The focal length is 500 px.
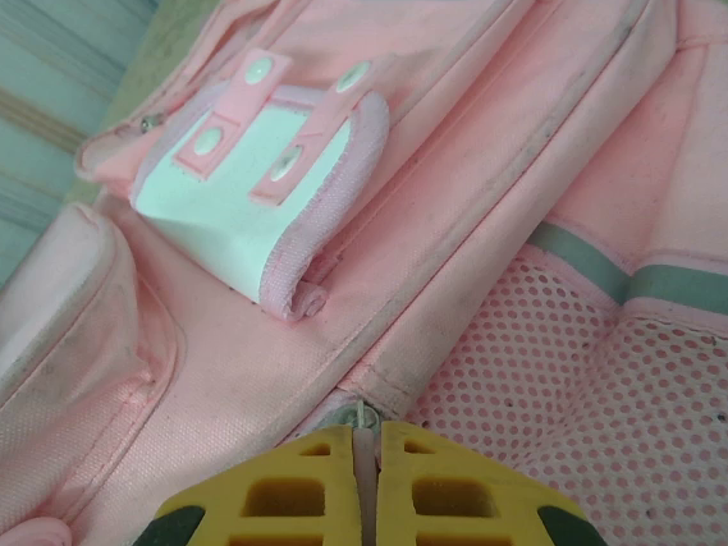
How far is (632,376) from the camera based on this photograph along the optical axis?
0.133m

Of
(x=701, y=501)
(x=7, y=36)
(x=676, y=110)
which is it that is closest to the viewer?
(x=701, y=501)

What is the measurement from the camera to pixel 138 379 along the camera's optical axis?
0.544ft

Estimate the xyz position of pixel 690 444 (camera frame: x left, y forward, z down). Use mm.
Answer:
(-81, 121, 42)

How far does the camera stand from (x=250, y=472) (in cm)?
7.3

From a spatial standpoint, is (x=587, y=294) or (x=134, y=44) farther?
(x=134, y=44)

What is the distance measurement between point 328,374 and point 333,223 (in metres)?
0.038

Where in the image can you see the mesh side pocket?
[617,385]

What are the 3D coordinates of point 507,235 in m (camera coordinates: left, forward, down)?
(-0.037, 0.129, -0.010)

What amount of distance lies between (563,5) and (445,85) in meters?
0.052

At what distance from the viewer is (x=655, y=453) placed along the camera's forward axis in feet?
0.400

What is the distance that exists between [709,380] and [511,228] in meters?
0.064

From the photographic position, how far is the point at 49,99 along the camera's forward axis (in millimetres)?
593

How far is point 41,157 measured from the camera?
1.986ft

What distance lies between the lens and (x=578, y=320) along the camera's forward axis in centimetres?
14.3

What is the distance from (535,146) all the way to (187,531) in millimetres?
117

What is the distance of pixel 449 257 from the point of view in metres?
0.125
